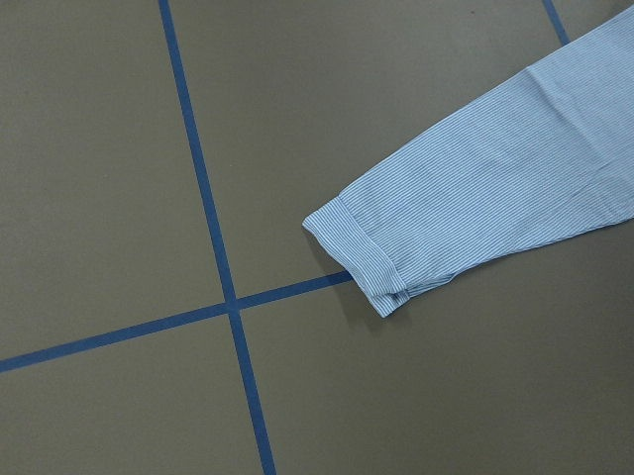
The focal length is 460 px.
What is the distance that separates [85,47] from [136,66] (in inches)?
2.16

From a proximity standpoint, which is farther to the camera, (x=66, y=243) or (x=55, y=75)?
(x=55, y=75)

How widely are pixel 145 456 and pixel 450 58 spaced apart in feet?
1.532

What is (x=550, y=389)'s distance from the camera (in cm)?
40.1

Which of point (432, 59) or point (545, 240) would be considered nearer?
point (545, 240)

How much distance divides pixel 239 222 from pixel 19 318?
20.3cm

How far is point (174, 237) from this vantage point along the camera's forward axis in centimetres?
41.5

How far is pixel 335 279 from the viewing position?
0.415 m

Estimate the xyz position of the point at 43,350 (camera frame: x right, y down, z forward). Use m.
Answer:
(-0.231, 0.093, 0.386)

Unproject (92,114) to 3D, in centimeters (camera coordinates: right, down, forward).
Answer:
(-21.5, -12.0, 43.9)

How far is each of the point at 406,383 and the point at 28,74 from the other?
0.460m

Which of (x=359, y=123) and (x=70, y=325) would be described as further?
(x=359, y=123)

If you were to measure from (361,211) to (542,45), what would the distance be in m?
0.273

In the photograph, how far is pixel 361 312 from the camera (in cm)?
40.9

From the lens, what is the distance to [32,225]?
0.411 meters

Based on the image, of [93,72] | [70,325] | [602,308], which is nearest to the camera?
[70,325]

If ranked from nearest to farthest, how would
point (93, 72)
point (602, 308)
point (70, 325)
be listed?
point (70, 325) < point (602, 308) < point (93, 72)

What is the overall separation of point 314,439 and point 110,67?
1.303 feet

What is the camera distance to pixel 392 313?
411 mm

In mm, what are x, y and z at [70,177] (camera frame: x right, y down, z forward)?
(-227, -58, 423)

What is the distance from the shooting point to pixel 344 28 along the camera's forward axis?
1.562ft

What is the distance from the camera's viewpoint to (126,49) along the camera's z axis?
457 millimetres

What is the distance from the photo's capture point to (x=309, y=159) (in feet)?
1.445
